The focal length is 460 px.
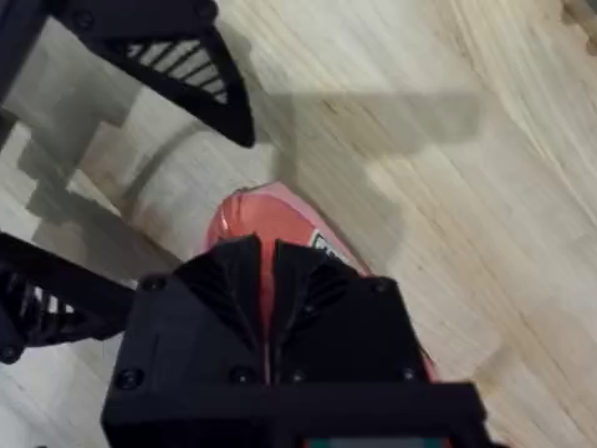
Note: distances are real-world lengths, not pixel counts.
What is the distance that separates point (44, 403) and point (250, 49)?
279 mm

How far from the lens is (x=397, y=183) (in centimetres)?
29.7

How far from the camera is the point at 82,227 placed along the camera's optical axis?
28.8 centimetres

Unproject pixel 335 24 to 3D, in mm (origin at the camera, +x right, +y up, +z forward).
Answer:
(22, 121, 277)

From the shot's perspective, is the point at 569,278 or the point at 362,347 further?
the point at 569,278

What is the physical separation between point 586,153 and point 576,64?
0.06 meters

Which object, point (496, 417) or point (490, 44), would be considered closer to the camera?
point (490, 44)

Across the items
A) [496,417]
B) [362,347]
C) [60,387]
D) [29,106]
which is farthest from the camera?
[496,417]

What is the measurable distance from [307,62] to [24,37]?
16.8 cm

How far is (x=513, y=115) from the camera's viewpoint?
0.29 metres

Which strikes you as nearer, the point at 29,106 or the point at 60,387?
the point at 29,106

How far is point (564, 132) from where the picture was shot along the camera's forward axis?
0.979 feet

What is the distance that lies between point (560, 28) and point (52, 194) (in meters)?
0.33

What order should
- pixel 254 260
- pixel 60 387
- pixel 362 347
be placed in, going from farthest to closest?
pixel 60 387
pixel 254 260
pixel 362 347

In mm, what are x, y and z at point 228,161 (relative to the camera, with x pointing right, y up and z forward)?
(-45, 40, 287)

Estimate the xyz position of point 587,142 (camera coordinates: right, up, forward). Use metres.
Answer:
(0.182, 0.052, 0.301)

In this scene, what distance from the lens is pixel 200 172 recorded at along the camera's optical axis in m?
0.29

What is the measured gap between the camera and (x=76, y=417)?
31.2cm

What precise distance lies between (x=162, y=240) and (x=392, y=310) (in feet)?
0.59

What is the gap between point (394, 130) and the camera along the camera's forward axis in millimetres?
291

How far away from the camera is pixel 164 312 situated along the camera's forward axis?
0.15 metres

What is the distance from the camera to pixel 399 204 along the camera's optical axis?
30.0 centimetres

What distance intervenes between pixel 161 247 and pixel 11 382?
145 millimetres
